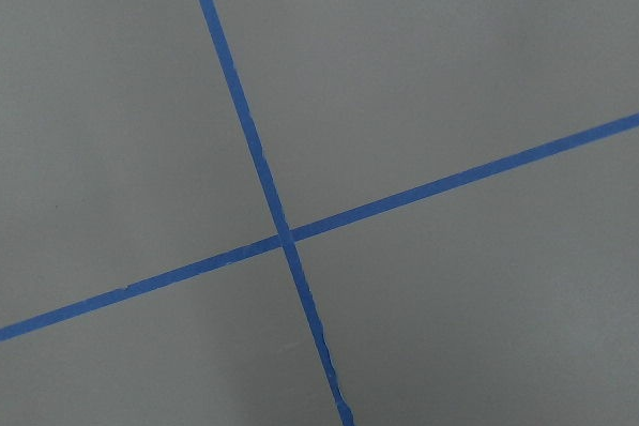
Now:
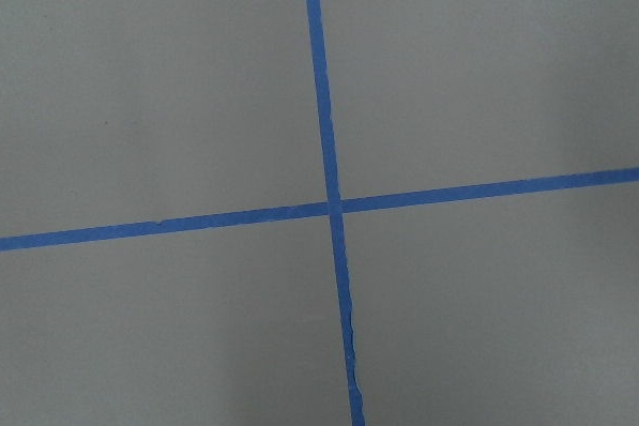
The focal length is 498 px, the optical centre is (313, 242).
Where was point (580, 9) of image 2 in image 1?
[472, 5]
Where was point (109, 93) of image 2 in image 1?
[54, 178]
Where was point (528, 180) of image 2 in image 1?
[459, 174]
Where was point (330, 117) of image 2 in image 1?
[263, 155]
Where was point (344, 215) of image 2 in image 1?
[296, 244]
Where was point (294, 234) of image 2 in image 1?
[254, 272]
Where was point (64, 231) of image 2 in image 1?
[39, 315]
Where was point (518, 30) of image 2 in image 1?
[419, 38]
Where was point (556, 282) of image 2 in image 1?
[507, 263]
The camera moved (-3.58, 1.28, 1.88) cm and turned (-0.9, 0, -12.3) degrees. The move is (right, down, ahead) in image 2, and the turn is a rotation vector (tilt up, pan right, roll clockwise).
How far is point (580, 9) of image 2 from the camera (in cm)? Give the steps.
In image 1: (472, 5)
Lens distortion: small
Corrected for the turn = (472, 5) rotated by (0.9, 0, 12.3) degrees = (521, 35)
Shift in x = 521 - 580 = -59 px
Pixels from centre = 521 - 313 = 208 px
Depth = (focal length · move right - pixels from centre · move ahead) / shift = (498 · (-3.58) - 208 · 1.88) / (-59) = (-1782.84 - 391.04) / (-59) = -2173.88 / (-59) = 36.8 cm
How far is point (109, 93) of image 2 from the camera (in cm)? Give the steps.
In image 1: (54, 178)
Lens distortion: small
Corrected for the turn = (54, 178) rotated by (0.9, 0, 12.3) degrees = (74, 116)
Shift in x = 74 - 109 = -35 px
Pixels from centre = 74 - 313 = -239 px
Depth = (focal length · move right - pixels from centre · move ahead) / shift = (498 · (-3.58) - (-239) · 1.88) / (-35) = (-1782.84 - (-449.32)) / (-35) = -1333.52 / (-35) = 38.1 cm
